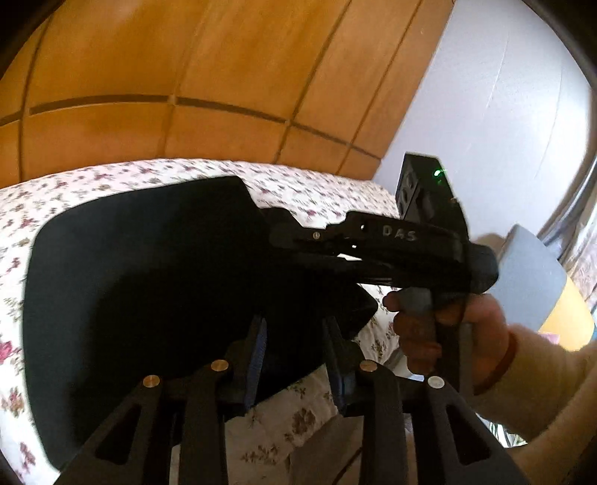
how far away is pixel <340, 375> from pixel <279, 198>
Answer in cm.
roughly 44.0cm
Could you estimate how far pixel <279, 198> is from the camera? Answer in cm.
roughly 47.8cm
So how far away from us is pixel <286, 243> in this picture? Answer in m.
roughly 0.168m
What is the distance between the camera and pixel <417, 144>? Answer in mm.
roughly 1030mm
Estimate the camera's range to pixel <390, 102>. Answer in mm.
roughly 869mm
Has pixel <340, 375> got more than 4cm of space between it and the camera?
yes
